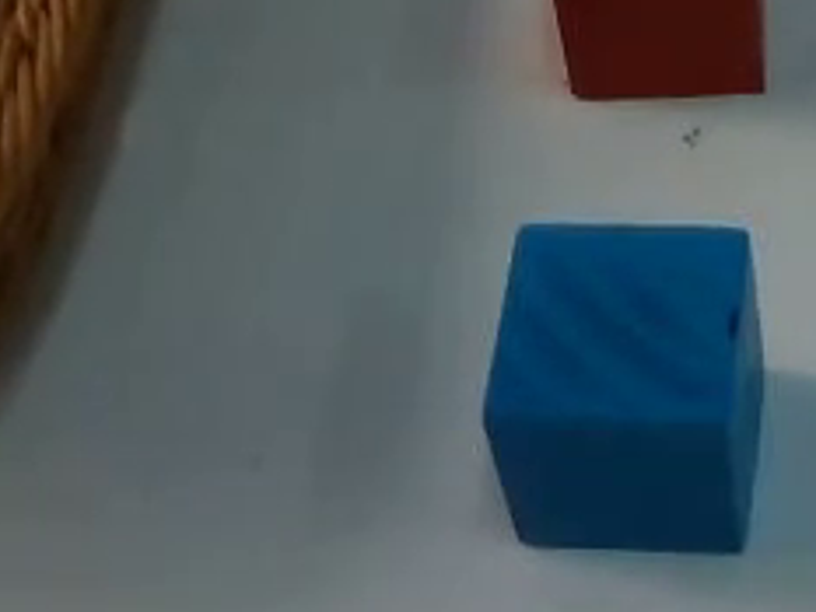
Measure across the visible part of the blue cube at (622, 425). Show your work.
Actual size ~ 6.7 cm
Edges: (619, 546), (628, 228)
Apparent size = sqrt((628 - 619)**2 + (546 - 228)**2) = 318 px
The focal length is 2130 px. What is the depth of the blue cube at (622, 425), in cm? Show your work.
Depth = focal length * actual size / apparent size = 2130 * 6.7 / 318 = 44.9 cm
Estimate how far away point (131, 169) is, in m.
0.534
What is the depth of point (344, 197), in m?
0.523
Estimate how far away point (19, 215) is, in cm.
48.5
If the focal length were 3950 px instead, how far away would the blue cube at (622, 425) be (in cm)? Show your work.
Depth = focal length * actual size / apparent size = 3950 * 6.7 / 318 = 83.2 cm
